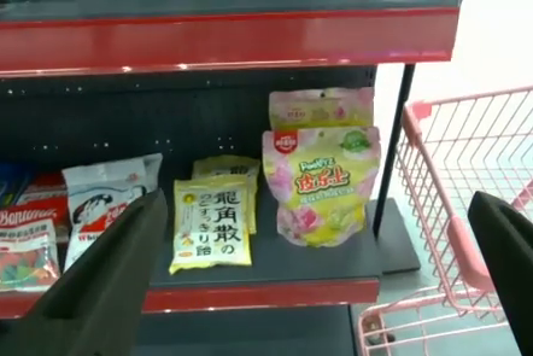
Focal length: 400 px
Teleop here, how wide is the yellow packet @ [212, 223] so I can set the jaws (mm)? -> Something like 122 millimeters.
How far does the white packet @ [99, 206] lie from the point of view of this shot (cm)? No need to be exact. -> The depth is 68 centimeters.
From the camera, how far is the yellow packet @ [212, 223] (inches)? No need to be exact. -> The yellow packet @ [212, 223] sits about 26 inches away.
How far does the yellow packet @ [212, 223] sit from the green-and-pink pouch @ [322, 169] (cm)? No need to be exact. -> Approximately 22 centimeters.
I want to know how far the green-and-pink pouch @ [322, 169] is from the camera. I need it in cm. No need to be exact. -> About 58 centimeters from the camera.
